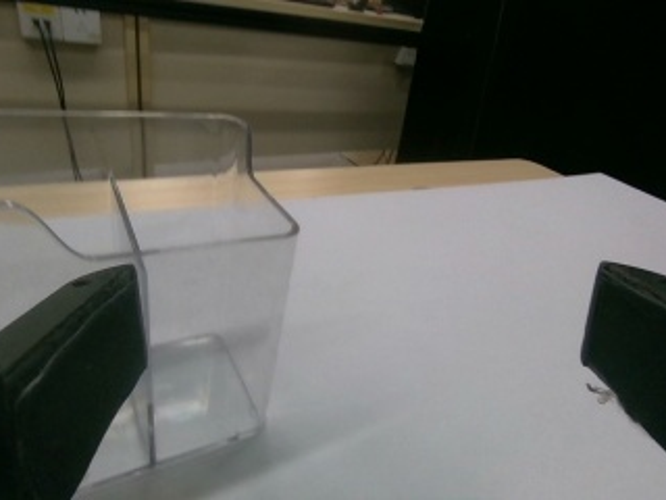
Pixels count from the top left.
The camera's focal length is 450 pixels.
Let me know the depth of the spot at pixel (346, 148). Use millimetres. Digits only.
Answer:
1831
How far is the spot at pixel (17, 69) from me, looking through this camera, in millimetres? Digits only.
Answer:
1071
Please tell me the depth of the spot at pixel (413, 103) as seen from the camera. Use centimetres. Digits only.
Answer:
134.6
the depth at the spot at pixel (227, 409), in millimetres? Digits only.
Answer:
152
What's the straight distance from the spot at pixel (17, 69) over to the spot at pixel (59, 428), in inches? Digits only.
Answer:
52.4
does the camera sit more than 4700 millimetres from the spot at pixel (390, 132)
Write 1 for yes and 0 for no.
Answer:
0
